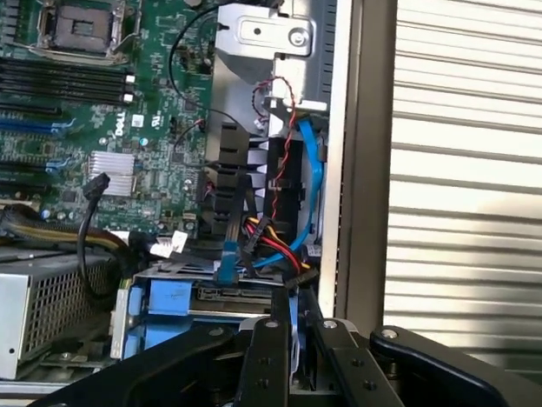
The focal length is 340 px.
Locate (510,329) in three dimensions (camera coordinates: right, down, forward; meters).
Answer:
(0.294, 0.154, 0.415)

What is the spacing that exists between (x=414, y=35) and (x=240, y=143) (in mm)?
288

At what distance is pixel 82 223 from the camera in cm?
27.4

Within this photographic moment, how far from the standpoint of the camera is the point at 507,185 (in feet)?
1.402

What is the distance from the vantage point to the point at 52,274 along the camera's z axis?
0.770ft

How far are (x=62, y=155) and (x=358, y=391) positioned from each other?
38.6 centimetres

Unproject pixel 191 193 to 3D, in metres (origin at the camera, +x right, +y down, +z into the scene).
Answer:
(-0.087, -0.011, 0.372)

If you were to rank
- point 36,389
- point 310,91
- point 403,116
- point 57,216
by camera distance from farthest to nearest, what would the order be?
point 403,116 → point 57,216 → point 310,91 → point 36,389

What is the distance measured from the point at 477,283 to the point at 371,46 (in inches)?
12.76

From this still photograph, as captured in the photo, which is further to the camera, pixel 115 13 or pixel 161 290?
pixel 115 13

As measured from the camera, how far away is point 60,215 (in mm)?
352

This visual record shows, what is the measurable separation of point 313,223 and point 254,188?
0.065 metres

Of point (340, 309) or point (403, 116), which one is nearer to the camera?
point (340, 309)

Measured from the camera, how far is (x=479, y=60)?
434mm

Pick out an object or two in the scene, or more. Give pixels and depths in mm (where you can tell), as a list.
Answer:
- disk [292,352]
- caddy [172,299]: 228 mm

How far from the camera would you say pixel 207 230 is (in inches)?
14.63

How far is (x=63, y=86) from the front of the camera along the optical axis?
36.3cm

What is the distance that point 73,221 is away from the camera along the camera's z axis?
35.6 centimetres
